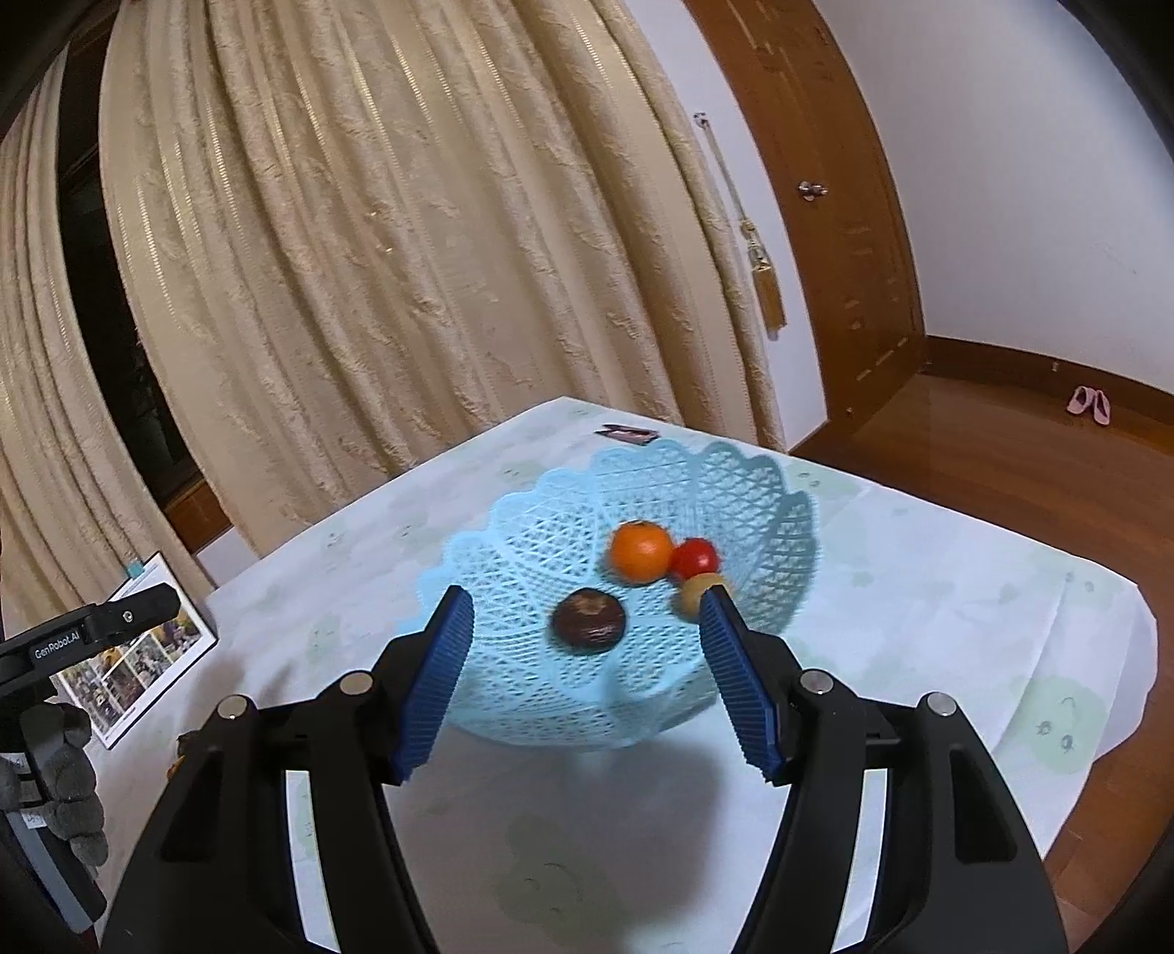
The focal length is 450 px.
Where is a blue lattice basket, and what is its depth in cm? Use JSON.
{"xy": [523, 690], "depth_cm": 21.3}
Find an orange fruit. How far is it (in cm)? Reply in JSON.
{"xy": [642, 544], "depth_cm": 25.1}
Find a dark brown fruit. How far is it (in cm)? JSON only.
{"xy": [588, 621], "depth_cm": 22.2}
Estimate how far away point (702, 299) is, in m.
0.90
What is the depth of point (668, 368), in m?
0.99
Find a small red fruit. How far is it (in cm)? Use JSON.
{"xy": [695, 558], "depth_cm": 23.6}
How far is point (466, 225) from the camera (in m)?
0.76
